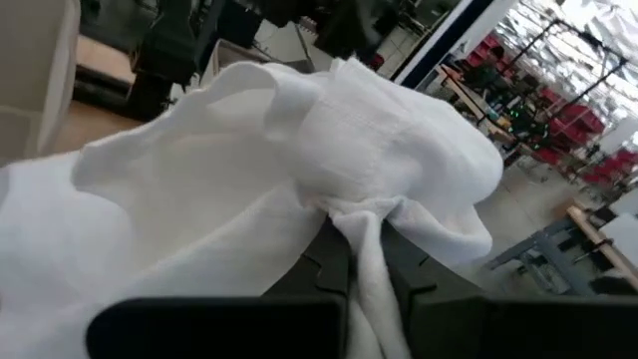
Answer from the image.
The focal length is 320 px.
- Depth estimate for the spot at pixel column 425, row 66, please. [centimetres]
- around 251.9 centimetres
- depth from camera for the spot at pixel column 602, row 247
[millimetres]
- around 2472 millimetres
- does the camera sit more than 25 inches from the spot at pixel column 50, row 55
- nope
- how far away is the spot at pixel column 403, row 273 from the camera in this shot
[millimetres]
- around 67 millimetres
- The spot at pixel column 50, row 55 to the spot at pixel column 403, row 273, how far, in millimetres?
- around 512 millimetres
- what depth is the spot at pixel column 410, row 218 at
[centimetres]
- around 10.4 centimetres
